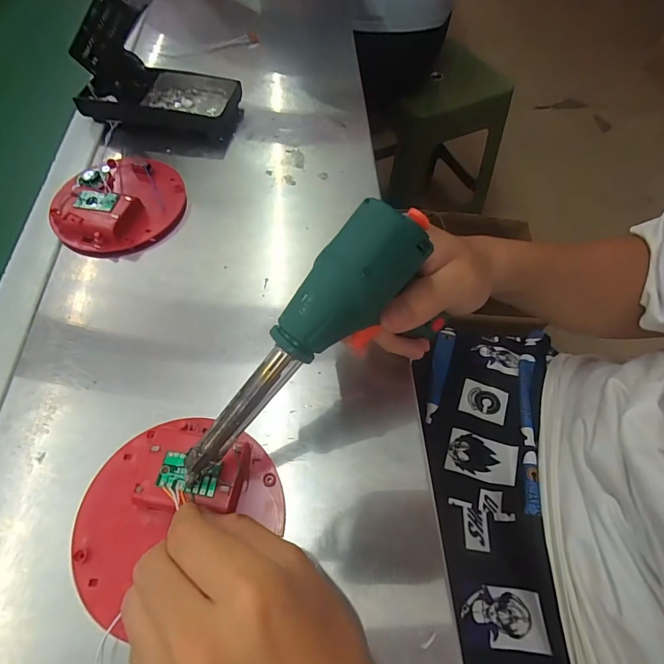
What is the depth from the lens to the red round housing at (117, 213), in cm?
38.0
